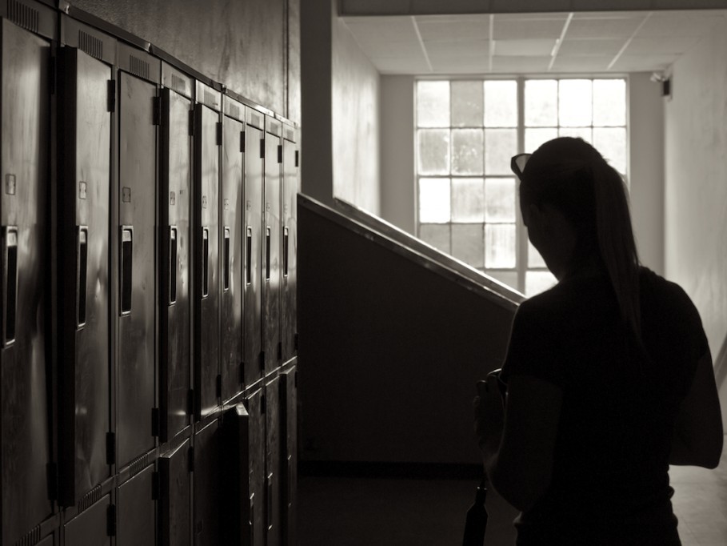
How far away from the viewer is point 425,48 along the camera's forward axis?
983 cm

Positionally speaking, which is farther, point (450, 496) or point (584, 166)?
point (450, 496)

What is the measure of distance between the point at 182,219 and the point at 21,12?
1.06 metres

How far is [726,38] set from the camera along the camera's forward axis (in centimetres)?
794

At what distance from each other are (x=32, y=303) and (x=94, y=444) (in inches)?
17.4

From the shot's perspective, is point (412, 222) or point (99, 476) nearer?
point (99, 476)

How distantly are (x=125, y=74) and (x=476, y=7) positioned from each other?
6.15 metres

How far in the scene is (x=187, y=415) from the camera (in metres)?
2.83

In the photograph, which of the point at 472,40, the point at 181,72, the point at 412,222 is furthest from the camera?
the point at 412,222

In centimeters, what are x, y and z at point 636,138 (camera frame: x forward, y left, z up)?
(1145, -338, 167)

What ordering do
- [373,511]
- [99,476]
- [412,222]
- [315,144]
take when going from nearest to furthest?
[99,476] < [373,511] < [315,144] < [412,222]

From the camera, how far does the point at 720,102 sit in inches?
320

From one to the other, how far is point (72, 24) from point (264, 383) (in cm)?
209

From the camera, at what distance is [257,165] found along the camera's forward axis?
358 centimetres

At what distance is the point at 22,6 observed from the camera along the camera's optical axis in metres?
1.72

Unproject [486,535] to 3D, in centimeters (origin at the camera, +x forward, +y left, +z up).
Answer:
(484, -64, -138)

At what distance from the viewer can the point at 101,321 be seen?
209cm

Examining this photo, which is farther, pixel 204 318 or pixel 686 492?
pixel 686 492

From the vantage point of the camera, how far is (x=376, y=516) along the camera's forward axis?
17.5 feet

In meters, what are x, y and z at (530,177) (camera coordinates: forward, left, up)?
(1.37, -0.25, 0.14)

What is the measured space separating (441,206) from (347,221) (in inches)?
221

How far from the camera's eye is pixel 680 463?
4.70 feet

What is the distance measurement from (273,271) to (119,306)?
1.70 metres
